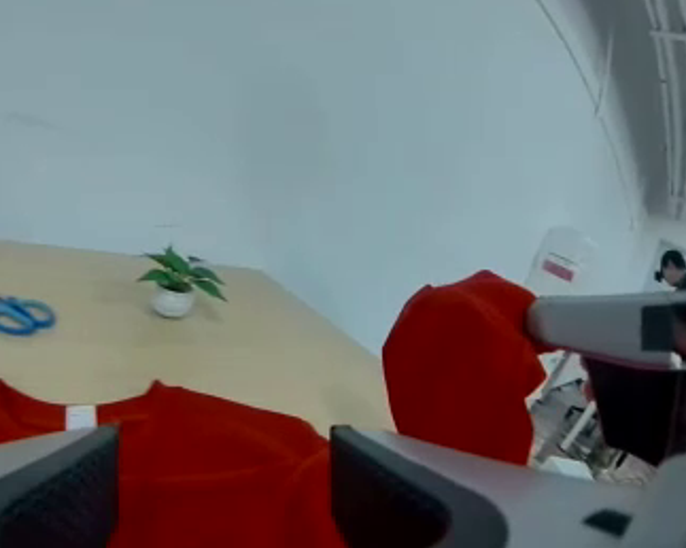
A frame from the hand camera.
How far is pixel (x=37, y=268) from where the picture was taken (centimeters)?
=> 32.1 centimeters.
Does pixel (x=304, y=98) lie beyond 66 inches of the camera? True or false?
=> False.
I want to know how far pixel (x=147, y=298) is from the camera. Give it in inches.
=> 15.9 inches.
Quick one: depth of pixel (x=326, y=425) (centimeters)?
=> 32.9 centimeters.
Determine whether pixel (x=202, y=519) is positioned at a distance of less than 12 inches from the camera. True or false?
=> True.
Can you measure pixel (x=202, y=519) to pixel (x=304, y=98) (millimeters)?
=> 776 millimeters.
